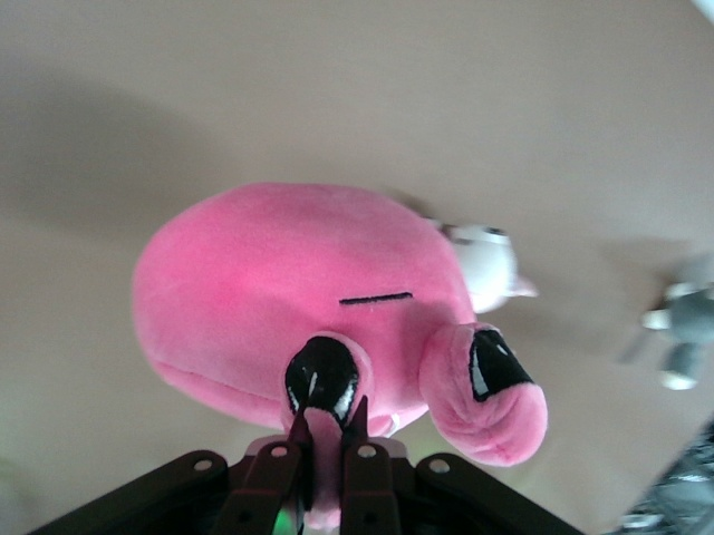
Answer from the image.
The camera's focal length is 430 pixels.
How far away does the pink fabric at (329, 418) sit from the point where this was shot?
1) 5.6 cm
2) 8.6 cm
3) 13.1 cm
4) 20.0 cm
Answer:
3)
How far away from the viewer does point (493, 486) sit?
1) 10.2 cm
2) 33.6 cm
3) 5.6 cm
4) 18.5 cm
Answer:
1)
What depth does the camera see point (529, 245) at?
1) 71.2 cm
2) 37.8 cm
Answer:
1)
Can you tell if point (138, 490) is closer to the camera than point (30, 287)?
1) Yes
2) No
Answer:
1)
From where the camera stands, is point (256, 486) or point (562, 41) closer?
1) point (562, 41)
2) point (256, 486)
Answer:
2)
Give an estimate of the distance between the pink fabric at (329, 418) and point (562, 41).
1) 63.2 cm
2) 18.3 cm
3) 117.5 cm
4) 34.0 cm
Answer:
1)
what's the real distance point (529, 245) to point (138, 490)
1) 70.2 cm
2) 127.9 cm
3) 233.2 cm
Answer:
1)
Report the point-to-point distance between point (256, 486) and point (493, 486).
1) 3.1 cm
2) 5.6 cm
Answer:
2)
